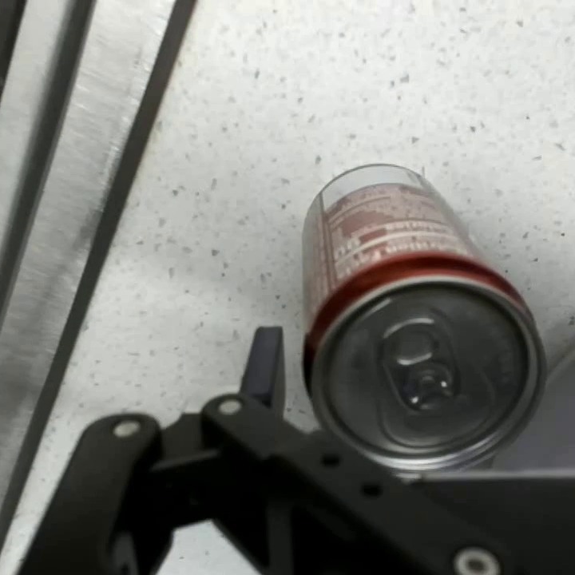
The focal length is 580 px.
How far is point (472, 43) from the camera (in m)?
0.201
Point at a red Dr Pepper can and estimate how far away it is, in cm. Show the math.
Location: (423, 348)
Opposite edges: (305, 319), (531, 318)
Span in pixels = √((531 − 305)² + (319 − 318)²) = 226 px
Actual span ≈ 5.0 cm
Depth = focal length × actual span / span in pixels = 580 × 5.0 / 226 = 12.8 cm
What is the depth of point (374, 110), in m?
0.209
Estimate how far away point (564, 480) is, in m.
0.093
